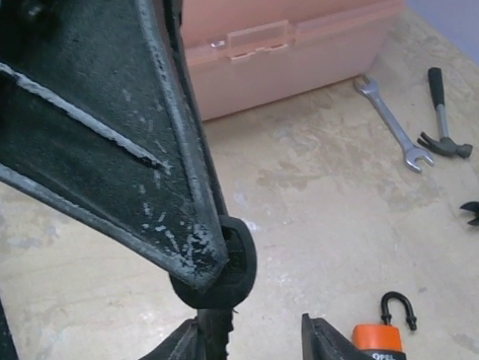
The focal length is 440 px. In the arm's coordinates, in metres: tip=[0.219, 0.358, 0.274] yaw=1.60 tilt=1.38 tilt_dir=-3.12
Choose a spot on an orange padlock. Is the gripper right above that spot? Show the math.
Orange padlock: pixel (378, 341)
Going straight down, the gripper lands at: (256, 313)
Gap right in the image ≈ 0.125 m
Gap up in the image ≈ 0.074 m, ignoring height (the point only appears below the landing spot because of the viewpoint)
Image right, in the arm's axes = (cos(yaw), sin(yaw)) = (cos(1.60), sin(1.60)) = (-0.029, 1.000)
Image up, in the arm's axes = (-sin(yaw), cos(yaw)) = (-1.000, -0.029)
Move = gap right × image right + gap up × image up = 0.125 × (-0.029, 1.000) + 0.074 × (-1.000, -0.029) = (-0.078, 0.123) m
New position = tip + move = (0.219, 0.358) + (-0.078, 0.123) = (0.141, 0.481) m
Distance to move = √((-0.078)² + 0.123²) = 0.146 m
Lined up (within 0.02 m)? 0.146 ≥ 0.02, so no
